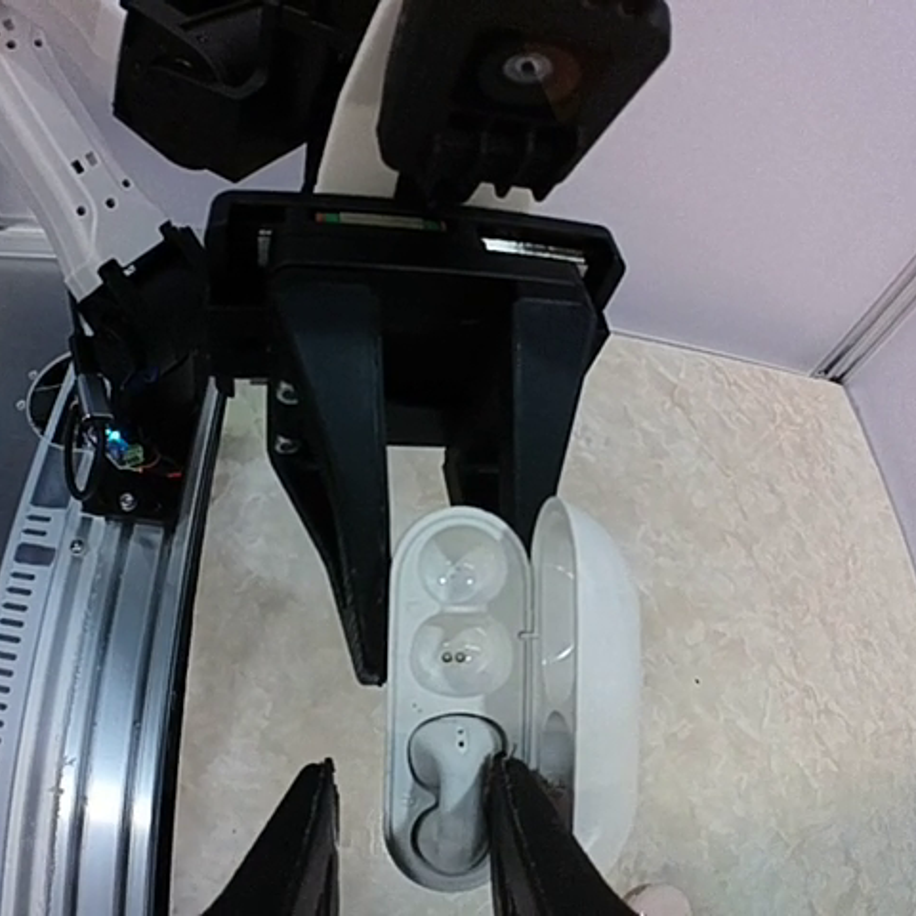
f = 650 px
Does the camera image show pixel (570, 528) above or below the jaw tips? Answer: Above
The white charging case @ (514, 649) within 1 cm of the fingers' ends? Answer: No
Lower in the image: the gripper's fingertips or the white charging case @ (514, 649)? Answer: The gripper's fingertips
